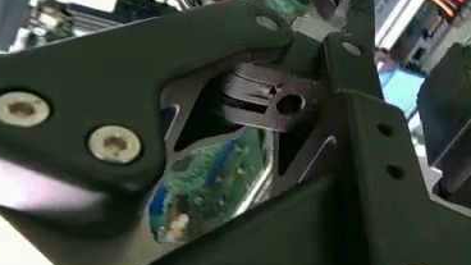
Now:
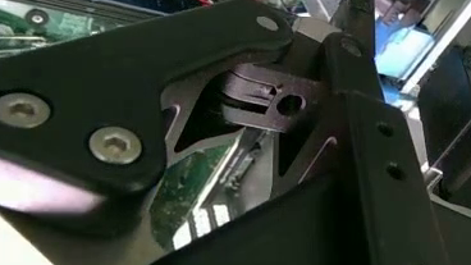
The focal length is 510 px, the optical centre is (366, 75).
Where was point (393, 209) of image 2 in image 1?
on the gripper
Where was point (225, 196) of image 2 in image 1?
hidden
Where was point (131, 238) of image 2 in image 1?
on the gripper
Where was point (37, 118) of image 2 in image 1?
on the gripper
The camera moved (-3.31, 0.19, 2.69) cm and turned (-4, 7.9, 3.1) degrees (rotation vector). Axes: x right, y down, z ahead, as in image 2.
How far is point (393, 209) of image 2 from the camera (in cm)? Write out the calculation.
Same point in image 1: it moves with the camera, so can't triangulate
Depth: about 7.3 cm
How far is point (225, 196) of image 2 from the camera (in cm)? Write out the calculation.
Same point in image 1: hidden, so can't triangulate
Depth: about 48.1 cm
